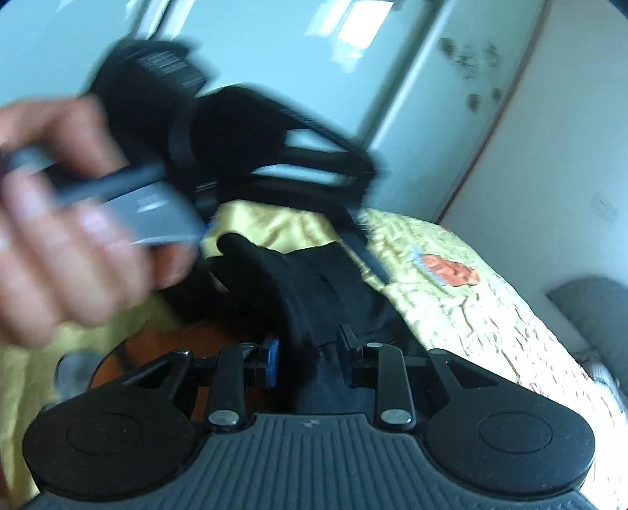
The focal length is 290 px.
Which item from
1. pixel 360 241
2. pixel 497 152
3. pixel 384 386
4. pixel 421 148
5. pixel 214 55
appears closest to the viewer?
pixel 384 386

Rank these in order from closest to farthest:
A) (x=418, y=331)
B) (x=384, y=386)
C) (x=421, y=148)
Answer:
(x=384, y=386)
(x=418, y=331)
(x=421, y=148)

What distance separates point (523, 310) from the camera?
56.4cm

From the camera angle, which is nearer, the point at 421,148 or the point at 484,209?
the point at 421,148

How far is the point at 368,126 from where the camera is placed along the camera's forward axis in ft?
3.061

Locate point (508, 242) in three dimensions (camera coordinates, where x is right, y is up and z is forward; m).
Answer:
(0.994, 0.105, 1.250)

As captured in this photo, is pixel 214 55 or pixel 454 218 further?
pixel 454 218

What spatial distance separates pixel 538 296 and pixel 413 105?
3.461 feet

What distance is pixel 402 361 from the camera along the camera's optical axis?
0.269ft

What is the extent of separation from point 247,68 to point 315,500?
82.0cm

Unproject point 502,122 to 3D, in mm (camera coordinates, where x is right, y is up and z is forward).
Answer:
(1029, 762, 1206)

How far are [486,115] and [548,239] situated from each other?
2.289 ft

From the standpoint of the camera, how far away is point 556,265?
104.4cm

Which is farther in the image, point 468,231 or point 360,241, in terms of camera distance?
point 468,231

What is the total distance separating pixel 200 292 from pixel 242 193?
0.078m

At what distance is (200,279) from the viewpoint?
16.6 cm

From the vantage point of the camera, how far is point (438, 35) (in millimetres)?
735

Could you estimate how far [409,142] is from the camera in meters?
1.018

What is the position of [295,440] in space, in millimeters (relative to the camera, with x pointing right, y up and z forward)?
(-3, -35, 51)

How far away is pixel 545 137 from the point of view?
1.041m

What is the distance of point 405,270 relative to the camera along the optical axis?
0.396 metres

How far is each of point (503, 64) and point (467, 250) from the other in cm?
114.0

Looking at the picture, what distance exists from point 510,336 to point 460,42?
108.1 cm
